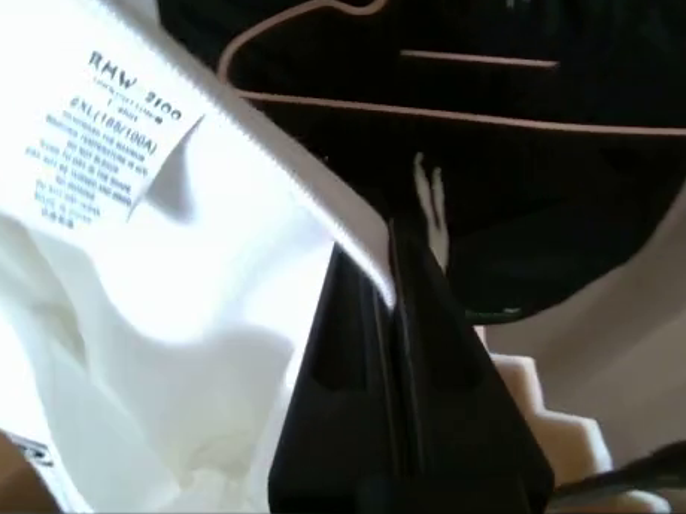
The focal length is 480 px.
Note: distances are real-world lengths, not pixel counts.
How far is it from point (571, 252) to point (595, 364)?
63.8 centimetres

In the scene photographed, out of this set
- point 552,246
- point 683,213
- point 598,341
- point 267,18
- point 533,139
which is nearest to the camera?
point 267,18

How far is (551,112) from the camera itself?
1.368 ft

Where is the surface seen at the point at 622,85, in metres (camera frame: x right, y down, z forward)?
(0.230, -0.141, 0.397)

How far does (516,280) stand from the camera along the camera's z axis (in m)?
0.59

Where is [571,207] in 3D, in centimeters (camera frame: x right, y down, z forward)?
(23.1, -4.9, 48.8)

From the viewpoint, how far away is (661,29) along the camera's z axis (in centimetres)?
36.8

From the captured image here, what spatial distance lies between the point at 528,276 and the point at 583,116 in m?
0.21

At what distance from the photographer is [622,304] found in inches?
36.65

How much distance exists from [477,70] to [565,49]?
0.227 feet

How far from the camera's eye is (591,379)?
1.08m

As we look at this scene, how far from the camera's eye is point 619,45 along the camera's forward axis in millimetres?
375

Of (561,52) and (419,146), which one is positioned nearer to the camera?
(561,52)

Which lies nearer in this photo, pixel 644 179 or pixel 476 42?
pixel 476 42

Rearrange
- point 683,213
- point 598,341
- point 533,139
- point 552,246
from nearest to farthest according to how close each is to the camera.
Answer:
1. point 533,139
2. point 552,246
3. point 683,213
4. point 598,341

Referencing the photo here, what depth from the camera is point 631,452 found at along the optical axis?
3.696 feet

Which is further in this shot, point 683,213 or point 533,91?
point 683,213

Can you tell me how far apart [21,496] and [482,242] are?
1154 millimetres

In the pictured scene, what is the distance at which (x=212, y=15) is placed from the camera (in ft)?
1.23

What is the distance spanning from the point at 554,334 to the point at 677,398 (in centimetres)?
27.4

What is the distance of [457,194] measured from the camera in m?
0.49

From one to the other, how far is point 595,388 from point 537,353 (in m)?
0.17

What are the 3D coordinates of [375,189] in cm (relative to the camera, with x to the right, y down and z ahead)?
(3.1, -6.5, 47.1)
